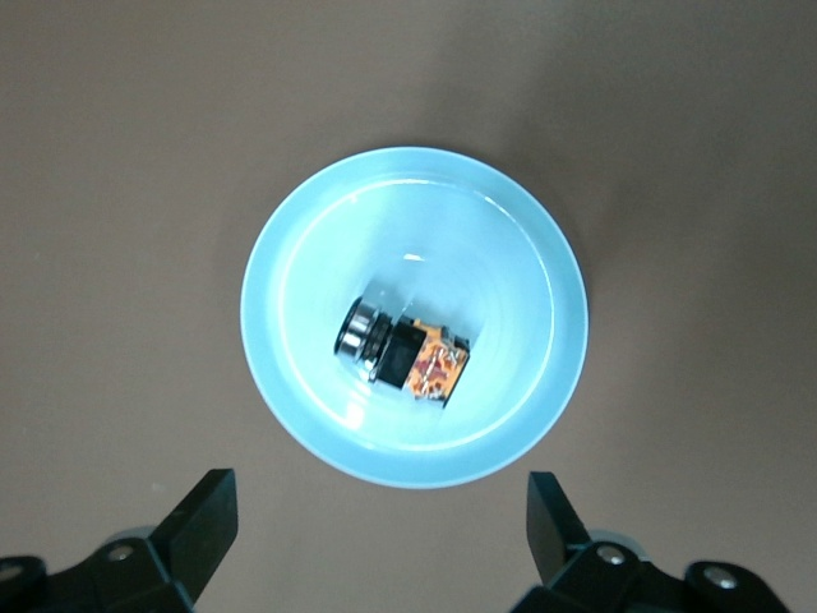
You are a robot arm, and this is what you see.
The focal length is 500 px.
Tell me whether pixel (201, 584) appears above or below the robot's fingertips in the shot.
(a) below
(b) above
(a) below
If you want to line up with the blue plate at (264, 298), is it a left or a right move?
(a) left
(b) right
(a) left
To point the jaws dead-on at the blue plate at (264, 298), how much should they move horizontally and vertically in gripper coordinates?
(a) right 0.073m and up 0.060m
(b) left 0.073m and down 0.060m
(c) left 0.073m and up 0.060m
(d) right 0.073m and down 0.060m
(c) left 0.073m and up 0.060m
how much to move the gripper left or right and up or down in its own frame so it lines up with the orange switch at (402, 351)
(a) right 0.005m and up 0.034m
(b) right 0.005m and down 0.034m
(a) right 0.005m and up 0.034m
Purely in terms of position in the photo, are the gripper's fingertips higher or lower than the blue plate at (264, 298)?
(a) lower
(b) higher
(a) lower
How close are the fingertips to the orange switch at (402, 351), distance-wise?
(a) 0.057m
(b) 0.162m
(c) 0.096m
(c) 0.096m
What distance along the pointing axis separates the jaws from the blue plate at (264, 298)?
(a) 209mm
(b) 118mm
(b) 118mm
